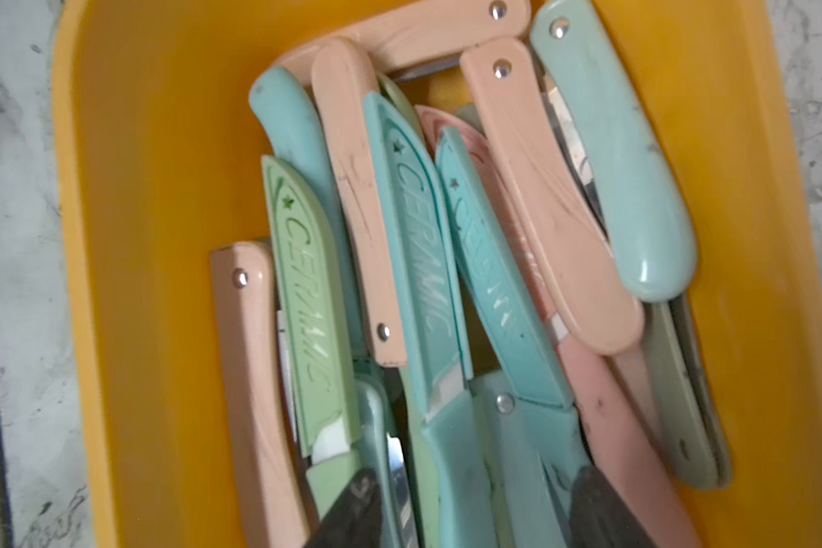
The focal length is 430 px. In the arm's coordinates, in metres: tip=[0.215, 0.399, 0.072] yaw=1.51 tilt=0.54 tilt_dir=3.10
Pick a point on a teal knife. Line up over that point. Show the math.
Teal knife: pixel (454, 466)
Where the gripper would land: (468, 439)
Error right in the picture ≈ -0.005 m
Error up in the picture ≈ -0.007 m
Picture right, in the arm's axes = (cos(yaw), sin(yaw)) = (cos(1.51), sin(1.51)) = (0.061, 0.998)
Picture up, in the arm's axes = (-sin(yaw), cos(yaw)) = (-0.998, 0.061)
Move = error right × picture right + error up × picture up = -0.005 × (0.061, 0.998) + (-0.007) × (-0.998, 0.061) = (0.007, -0.005) m
New position = tip + move = (0.215, 0.399) + (0.007, -0.005) = (0.222, 0.394) m
Distance to move = √(0.007² + (-0.005)²) = 0.009 m
Already lined up (within 0.02 m)? 0.009 < 0.02, so yes
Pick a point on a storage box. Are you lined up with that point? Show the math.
Storage box: pixel (147, 137)
Where the gripper would land: (468, 439)
Error right in the picture ≈ -0.089 m
Error up in the picture ≈ 0.081 m
Picture right, in the arm's axes = (cos(yaw), sin(yaw)) = (cos(1.51), sin(1.51)) = (0.061, 0.998)
Picture up, in the arm's axes = (-sin(yaw), cos(yaw)) = (-0.998, 0.061)
Move = error right × picture right + error up × picture up = -0.089 × (0.061, 0.998) + 0.081 × (-0.998, 0.061) = (-0.086, -0.084) m
New position = tip + move = (0.215, 0.399) + (-0.086, -0.084) = (0.129, 0.315) m
Distance to move = √((-0.086)² + (-0.084)²) = 0.120 m
Lined up (within 0.02 m)? 0.120 ≥ 0.02, so no
